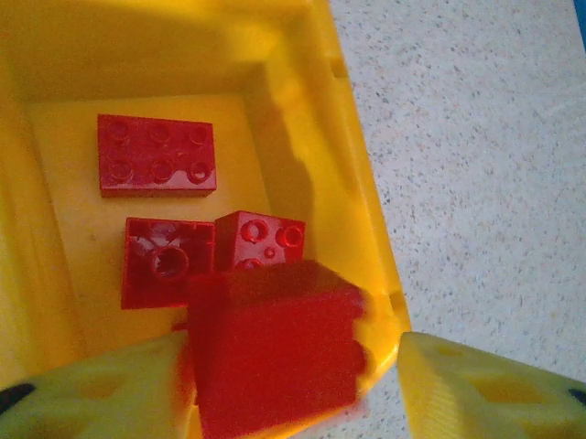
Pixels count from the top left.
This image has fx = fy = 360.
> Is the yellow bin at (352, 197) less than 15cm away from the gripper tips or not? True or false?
true
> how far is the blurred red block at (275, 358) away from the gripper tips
1.7cm
